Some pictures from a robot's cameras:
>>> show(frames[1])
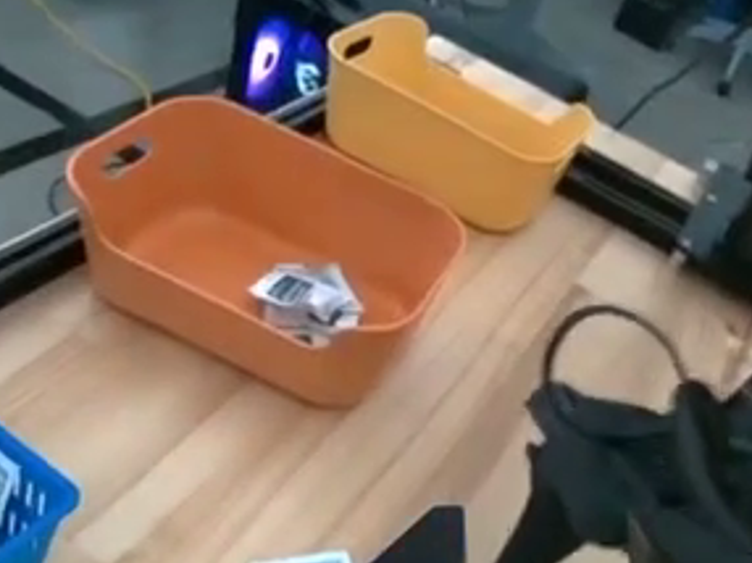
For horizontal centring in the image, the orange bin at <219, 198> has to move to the right.
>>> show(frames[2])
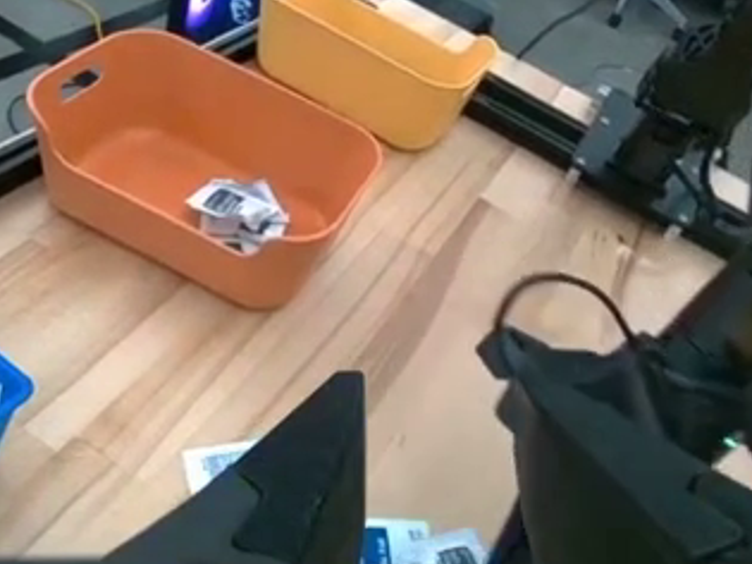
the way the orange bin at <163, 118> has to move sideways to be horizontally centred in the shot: right.
